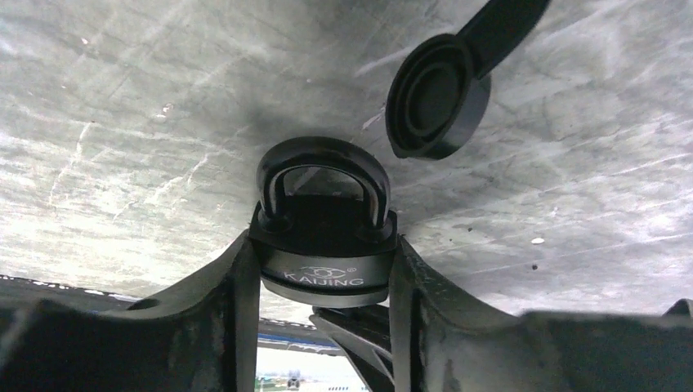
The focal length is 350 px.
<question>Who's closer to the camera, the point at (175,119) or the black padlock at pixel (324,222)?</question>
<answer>The point at (175,119) is the nearer one.</answer>
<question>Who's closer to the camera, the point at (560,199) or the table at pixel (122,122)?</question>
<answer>The table at pixel (122,122) is the nearer one.</answer>
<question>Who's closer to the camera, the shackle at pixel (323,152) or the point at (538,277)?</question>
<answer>The shackle at pixel (323,152) is the nearer one.</answer>
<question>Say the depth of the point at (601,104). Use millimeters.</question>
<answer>The point at (601,104) sits about 96 mm away.</answer>
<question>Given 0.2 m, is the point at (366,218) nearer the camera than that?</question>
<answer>Yes.</answer>
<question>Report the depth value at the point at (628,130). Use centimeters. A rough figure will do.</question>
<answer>Roughly 10 cm from the viewpoint.</answer>
